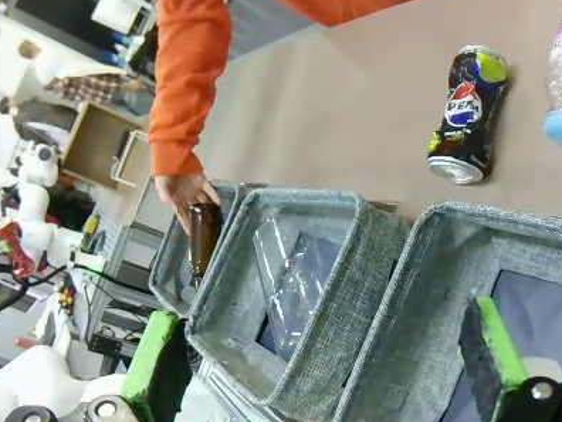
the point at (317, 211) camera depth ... 63.9 centimetres
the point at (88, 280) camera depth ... 227.5 centimetres
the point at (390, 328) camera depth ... 40.3 centimetres
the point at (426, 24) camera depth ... 63.2 centimetres
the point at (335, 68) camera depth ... 80.6 centimetres
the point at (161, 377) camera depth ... 12.5 centimetres
